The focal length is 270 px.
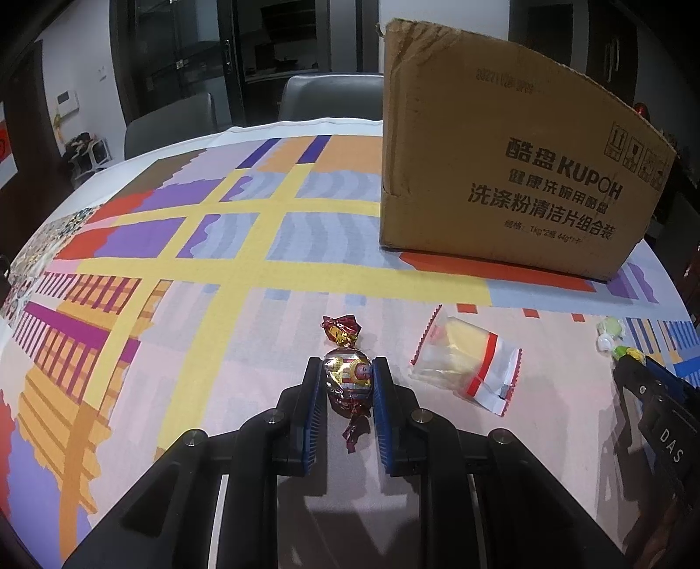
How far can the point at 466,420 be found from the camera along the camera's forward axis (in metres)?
0.109

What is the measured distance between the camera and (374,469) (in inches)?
3.84

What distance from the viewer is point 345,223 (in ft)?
0.674

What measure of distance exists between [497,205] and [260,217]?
0.605ft

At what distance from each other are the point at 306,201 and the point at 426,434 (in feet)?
0.700

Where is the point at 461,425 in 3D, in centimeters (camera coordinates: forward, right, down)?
(10.7, 5.3, 5.9)

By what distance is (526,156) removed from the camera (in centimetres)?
10.8

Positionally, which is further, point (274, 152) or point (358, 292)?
point (274, 152)

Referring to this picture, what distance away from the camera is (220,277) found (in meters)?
0.171

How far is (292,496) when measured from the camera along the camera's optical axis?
0.293ft

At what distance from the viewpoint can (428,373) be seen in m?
0.123

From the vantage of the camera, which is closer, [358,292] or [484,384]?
[484,384]

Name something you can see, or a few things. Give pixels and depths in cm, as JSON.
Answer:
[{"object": "counter", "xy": [245, 262], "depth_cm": 18.1}]

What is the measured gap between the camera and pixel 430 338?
5.09 inches

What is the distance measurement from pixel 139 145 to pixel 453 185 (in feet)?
2.934

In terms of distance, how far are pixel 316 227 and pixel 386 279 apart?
0.074m

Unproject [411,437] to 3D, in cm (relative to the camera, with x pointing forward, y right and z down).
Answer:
(6.9, 1.9, 4.1)

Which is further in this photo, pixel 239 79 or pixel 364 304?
pixel 239 79
